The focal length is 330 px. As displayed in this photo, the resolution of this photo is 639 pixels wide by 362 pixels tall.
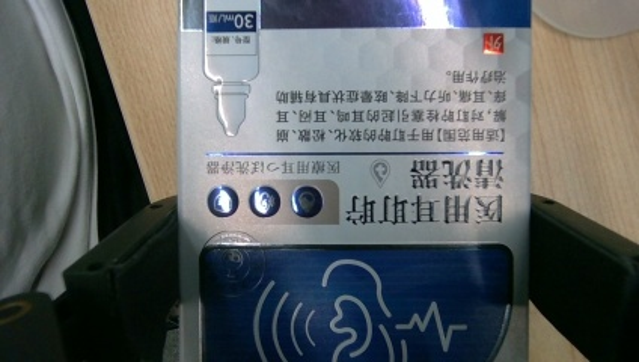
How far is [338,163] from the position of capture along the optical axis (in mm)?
73

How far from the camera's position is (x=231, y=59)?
0.07 metres

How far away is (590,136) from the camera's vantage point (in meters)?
0.11

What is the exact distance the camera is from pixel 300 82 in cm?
7.2

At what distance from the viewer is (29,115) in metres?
0.16

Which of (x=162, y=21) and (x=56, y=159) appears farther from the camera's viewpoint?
(x=56, y=159)

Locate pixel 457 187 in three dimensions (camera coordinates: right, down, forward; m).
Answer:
(0.031, 0.002, 0.073)

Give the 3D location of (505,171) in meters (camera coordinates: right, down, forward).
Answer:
(0.042, -0.002, 0.073)

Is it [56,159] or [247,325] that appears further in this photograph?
[56,159]

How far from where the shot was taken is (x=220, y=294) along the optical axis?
0.07 m

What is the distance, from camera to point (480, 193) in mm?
73

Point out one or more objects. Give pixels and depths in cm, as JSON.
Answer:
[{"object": "carton", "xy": [354, 113], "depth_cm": 7.2}]

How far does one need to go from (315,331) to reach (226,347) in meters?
0.02

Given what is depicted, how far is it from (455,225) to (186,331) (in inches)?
2.55

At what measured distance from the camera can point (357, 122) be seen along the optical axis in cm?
7.2

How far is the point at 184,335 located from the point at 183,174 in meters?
0.04

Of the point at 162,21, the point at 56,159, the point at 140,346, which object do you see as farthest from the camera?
the point at 56,159

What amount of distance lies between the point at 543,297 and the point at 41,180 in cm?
21.5
